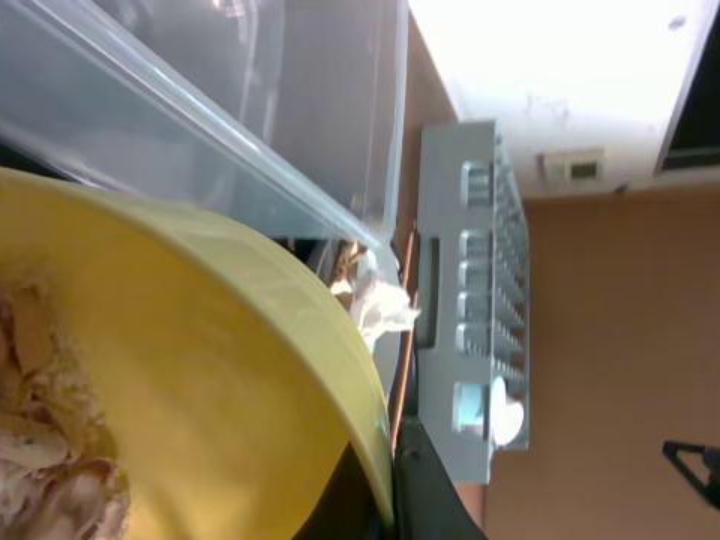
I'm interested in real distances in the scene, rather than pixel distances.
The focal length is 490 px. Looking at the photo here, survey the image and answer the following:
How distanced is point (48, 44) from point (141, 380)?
0.082 m

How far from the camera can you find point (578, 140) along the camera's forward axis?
93.0 cm

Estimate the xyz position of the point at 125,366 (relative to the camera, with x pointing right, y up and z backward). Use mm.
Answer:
(-59, -24, -127)

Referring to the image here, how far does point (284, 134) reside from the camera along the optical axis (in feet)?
1.007

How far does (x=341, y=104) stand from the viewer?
0.282m

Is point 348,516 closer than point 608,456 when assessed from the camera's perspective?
Yes

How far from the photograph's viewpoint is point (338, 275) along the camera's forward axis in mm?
364

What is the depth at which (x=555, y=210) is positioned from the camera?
46.80 inches

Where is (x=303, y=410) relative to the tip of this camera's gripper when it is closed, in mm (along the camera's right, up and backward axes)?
(-19, 1, -22)

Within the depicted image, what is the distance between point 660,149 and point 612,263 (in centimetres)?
27.7

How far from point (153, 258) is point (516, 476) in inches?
43.15

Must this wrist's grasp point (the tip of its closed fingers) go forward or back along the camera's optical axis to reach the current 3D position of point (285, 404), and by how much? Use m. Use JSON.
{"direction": "forward", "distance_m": 0.024}

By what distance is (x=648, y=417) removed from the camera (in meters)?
0.965

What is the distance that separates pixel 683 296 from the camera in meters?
1.014

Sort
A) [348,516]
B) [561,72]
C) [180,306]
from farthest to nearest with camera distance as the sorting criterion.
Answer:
[561,72] → [180,306] → [348,516]

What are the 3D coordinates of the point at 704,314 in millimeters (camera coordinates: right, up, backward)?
(739, -95, -989)

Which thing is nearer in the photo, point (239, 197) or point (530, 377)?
point (239, 197)

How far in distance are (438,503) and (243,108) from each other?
291 mm

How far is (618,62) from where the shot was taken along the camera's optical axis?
0.704m

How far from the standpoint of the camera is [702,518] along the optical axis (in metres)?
0.884

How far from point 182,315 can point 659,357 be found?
112.2 cm

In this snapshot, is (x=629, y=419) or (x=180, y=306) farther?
(x=629, y=419)

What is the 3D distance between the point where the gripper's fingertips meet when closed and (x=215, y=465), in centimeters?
6.0

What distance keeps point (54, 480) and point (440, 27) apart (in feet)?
2.321

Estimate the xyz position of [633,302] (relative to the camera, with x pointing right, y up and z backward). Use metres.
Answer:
(0.614, -0.072, -1.048)

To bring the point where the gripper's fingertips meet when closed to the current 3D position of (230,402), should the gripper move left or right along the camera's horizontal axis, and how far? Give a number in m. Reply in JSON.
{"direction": "left", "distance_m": 0.038}

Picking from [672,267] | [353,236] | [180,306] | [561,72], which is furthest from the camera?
[672,267]
